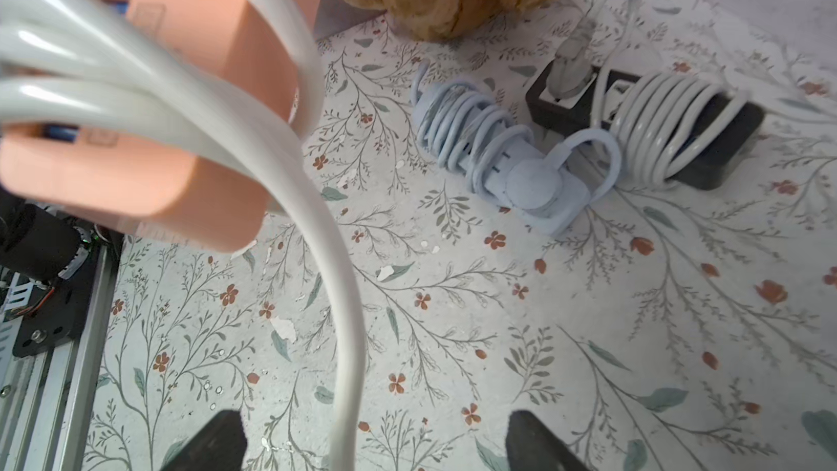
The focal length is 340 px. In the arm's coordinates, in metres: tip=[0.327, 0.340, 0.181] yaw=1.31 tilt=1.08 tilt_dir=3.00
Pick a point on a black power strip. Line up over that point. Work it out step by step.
Black power strip: at (674, 132)
Spot straight below the gripper: (427, 465)
Gap right in the image ≈ 0.193 m
Gap up in the image ≈ 0.182 m
Image right, in the arm's axes = (cos(yaw), sin(yaw)) = (cos(1.31), sin(1.31)) = (0.258, 0.966)
Image up, in the arm's axes = (-sin(yaw), cos(yaw)) = (-0.966, 0.258)
Move = gap right · image right + gap up · image up = 0.193 · (0.258, 0.966) + 0.182 · (-0.966, 0.258) = (-0.126, 0.233) m
Goal = tip + move = (0.327, 0.340) + (-0.126, 0.233) = (0.201, 0.573) m
Distance to move = √((-0.126)² + 0.233²) = 0.265 m
Lined up before moving (within 0.02 m)? 0.265 ≥ 0.02, so no
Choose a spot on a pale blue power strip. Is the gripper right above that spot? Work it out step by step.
Pale blue power strip: at (488, 147)
Spot straight below the gripper: (427, 465)
Gap right in the image ≈ 0.068 m
Gap up in the image ≈ 0.196 m
Image right, in the arm's axes = (cos(yaw), sin(yaw)) = (cos(1.31), sin(1.31)) = (0.258, 0.966)
Image up, in the arm's axes = (-sin(yaw), cos(yaw)) = (-0.966, 0.258)
Move = gap right · image right + gap up · image up = 0.068 · (0.258, 0.966) + 0.196 · (-0.966, 0.258) = (-0.172, 0.116) m
Goal = tip + move = (0.327, 0.340) + (-0.172, 0.116) = (0.155, 0.456) m
Distance to move = √((-0.172)² + 0.116²) = 0.207 m
Lined up (within 0.02 m)? 0.207 ≥ 0.02, so no
